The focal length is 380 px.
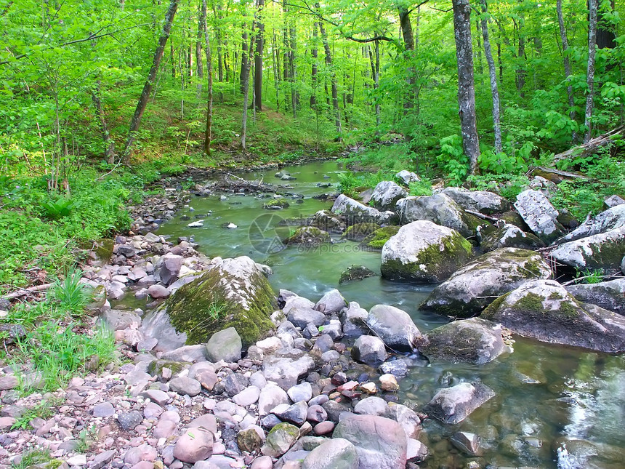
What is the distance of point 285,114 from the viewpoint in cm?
3000

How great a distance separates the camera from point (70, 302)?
467cm

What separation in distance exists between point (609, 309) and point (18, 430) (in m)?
6.24

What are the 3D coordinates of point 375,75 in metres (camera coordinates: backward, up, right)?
(-27.56, 11.38, 4.52)

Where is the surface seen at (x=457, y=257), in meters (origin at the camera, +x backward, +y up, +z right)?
(-6.70, -0.39, 2.53)

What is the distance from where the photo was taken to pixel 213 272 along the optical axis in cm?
532

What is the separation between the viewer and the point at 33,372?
337 cm

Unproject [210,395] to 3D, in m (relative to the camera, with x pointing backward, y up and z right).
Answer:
(-3.56, -1.50, -0.95)

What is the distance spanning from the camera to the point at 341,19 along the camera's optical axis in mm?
13180

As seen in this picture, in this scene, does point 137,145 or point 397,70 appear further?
point 137,145

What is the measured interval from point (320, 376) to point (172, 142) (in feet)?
57.8

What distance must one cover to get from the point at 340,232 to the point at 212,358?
233 inches

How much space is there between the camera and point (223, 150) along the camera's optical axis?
21.0 m

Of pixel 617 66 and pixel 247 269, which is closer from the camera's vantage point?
pixel 247 269

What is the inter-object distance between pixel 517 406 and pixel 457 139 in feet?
27.8

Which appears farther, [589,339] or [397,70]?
[397,70]

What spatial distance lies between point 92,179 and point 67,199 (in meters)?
3.26

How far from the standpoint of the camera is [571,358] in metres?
4.13

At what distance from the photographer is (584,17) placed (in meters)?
12.0

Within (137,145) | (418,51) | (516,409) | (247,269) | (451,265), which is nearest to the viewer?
(516,409)

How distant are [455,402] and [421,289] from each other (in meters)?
2.89

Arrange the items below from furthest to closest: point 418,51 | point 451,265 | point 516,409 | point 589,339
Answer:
point 418,51, point 451,265, point 589,339, point 516,409

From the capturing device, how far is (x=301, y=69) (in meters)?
29.8
